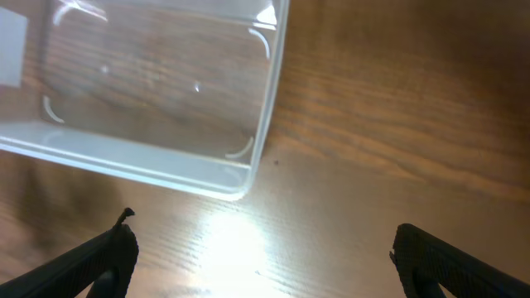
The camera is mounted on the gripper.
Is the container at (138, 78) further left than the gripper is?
yes
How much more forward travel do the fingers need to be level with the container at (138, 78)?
The axial distance from the jaws to the container at (138, 78) is 10.0 in.
